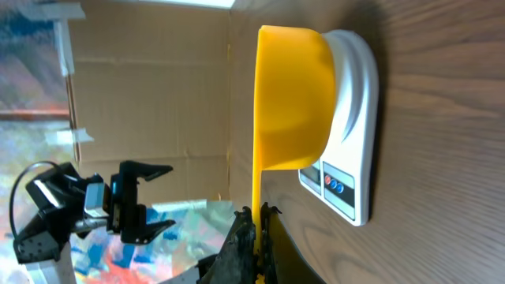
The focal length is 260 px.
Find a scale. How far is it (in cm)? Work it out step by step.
Pixel: (335, 178)
Edge pixels: (332, 209), (347, 31)
Size in pixels = sqrt((347 - 332)^2 + (209 - 31)^2) = 179 px
Real size: about 21.6 cm
Distance from the camera = focal length * real size / size in pixels = 260 * 21.6 / 179 = 31.4 cm
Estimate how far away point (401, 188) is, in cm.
24.4
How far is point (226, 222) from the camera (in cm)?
119.6
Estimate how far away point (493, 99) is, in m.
0.169
